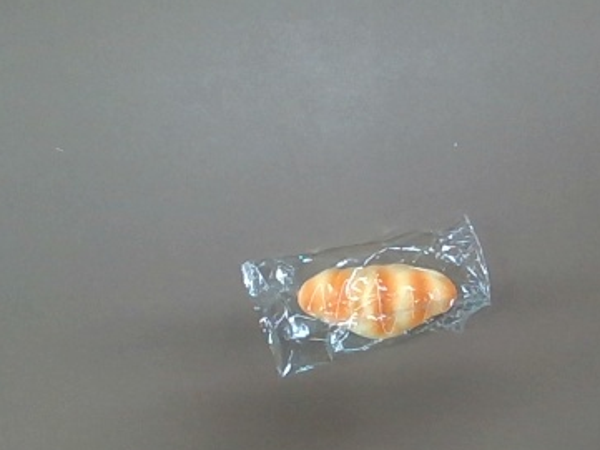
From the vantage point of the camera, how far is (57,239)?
58.0cm

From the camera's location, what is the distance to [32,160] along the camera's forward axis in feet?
1.891

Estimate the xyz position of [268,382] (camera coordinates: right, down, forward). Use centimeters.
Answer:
(-2.8, 14.2, 57.3)

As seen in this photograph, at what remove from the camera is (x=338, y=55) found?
0.553m

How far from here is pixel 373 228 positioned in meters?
0.559

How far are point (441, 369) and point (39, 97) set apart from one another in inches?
16.43

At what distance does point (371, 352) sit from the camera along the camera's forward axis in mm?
564

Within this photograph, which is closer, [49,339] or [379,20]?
[379,20]

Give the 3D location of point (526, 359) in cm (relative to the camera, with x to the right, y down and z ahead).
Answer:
(20.2, 12.0, 55.5)

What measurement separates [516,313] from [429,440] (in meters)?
0.140

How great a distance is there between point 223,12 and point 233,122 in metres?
0.088

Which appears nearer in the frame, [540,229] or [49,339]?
[540,229]

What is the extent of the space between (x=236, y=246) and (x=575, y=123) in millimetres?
308

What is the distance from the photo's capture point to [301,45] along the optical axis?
55.5cm

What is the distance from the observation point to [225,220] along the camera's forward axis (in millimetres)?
568

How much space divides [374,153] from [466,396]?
0.231 metres

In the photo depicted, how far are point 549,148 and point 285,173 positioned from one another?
226 millimetres

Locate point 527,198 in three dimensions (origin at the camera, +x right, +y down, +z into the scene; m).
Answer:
(0.196, -0.023, 0.548)

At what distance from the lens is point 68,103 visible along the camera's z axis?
571 millimetres

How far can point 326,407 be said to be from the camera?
1.871 ft
